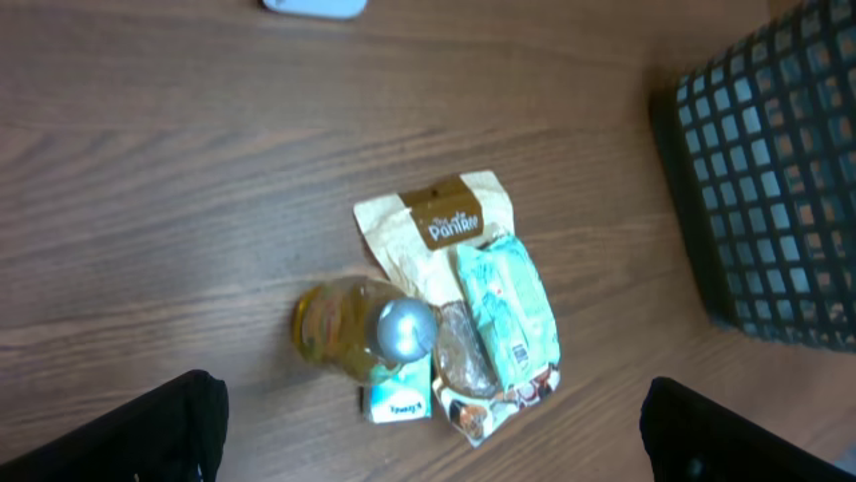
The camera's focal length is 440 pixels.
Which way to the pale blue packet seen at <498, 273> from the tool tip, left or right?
Right.
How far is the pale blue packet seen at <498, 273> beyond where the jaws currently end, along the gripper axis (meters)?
About 0.251 m.
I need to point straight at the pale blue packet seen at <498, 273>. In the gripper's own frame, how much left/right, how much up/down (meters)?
0.059 m right and 0.116 m down.
